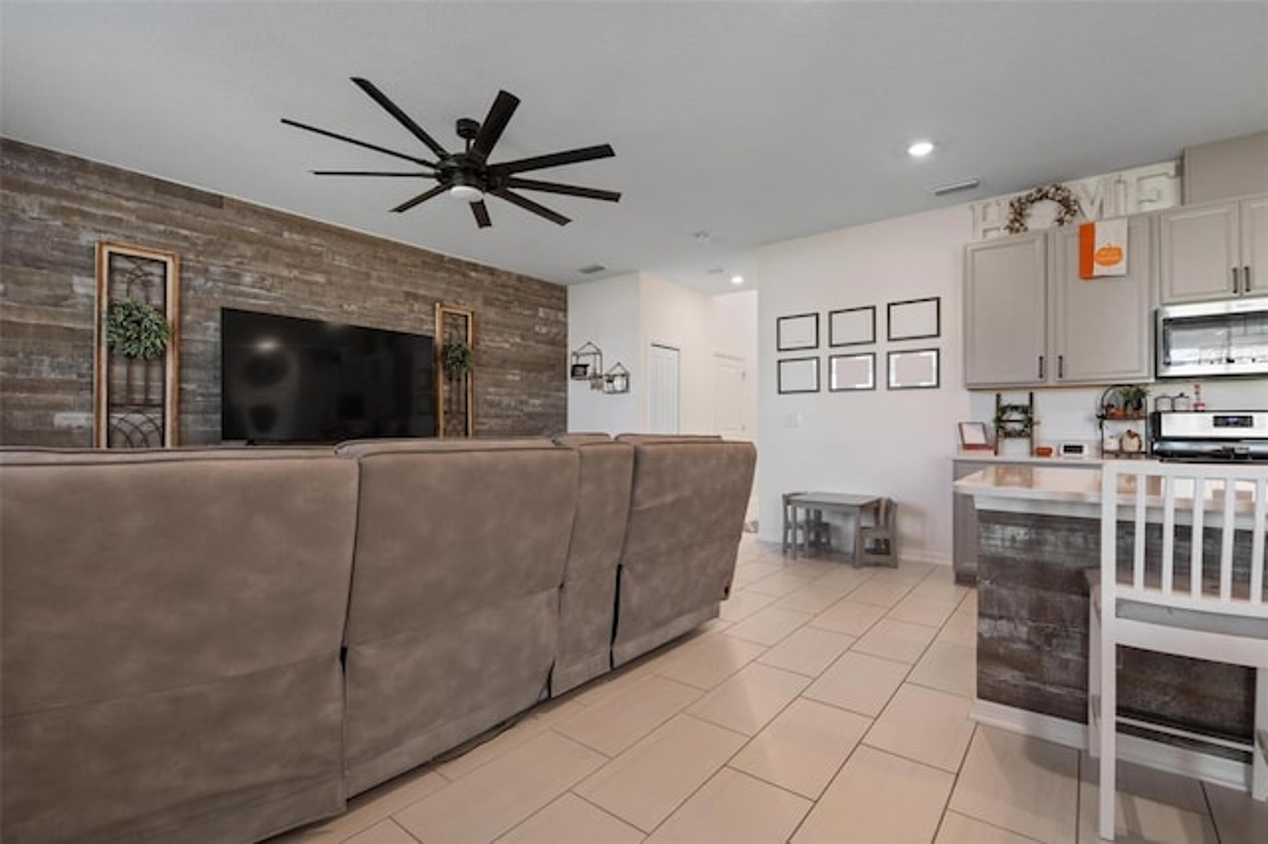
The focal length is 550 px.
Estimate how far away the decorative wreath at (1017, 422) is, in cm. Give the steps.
Opposite edges: (993, 420), (1034, 420)
Actual size ≈ 29.2 cm
Apparent size = 1034 - 993 = 41 px
Depth = focal length · actual size / apparent size = 550 · 29.2 / 41 = 391.7 cm
